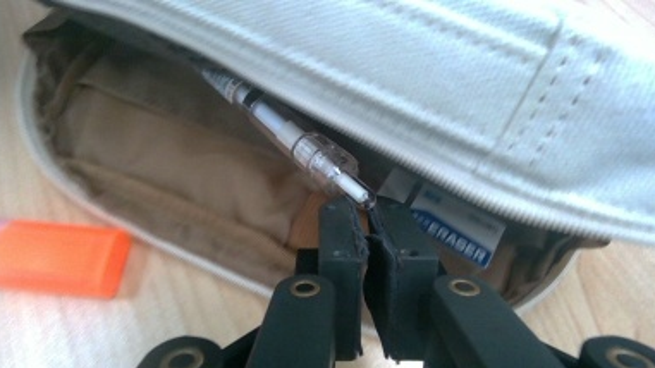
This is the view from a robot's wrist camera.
Q: Which way should I push the orange highlighter located at <59, 258> to get it closer to the pen located at <317, 153>: left or right, from the camera's view?
A. left B. right
A: B. right
Q: If x runs from the photo's left edge rightward, is the orange highlighter located at <59, 258>'s x minus the pen located at <317, 153>'s x negative?
A. yes B. no
A: A. yes
Q: In OpenGL-style texture coordinates with v = 0 at the bottom of the image, which has the smaller v, the pen located at <317, 153> or the orange highlighter located at <59, 258>?
A. the pen B. the orange highlighter
A: B. the orange highlighter
